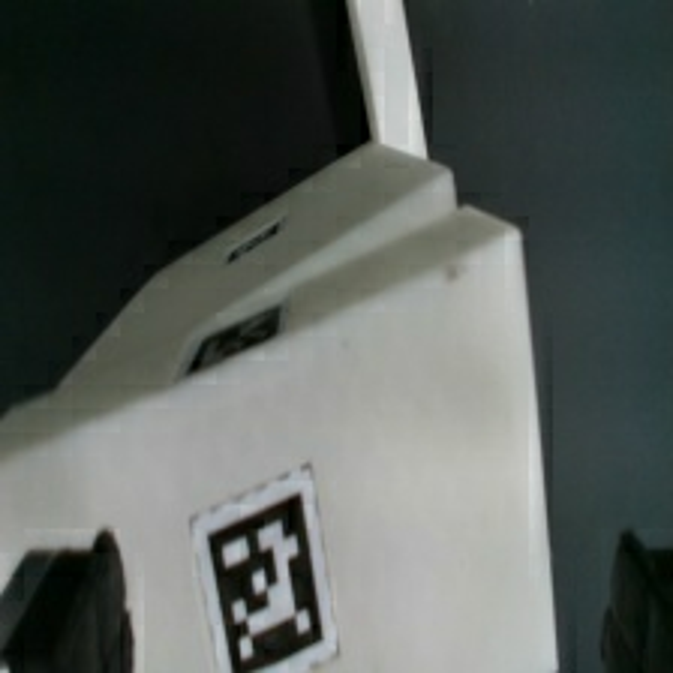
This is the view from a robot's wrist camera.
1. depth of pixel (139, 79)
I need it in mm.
240mm
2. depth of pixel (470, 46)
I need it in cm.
25.2cm
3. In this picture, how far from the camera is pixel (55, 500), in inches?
3.7in
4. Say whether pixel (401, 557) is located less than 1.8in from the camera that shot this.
no
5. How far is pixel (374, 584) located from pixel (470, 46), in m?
0.201m
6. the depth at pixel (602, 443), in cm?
29.0cm
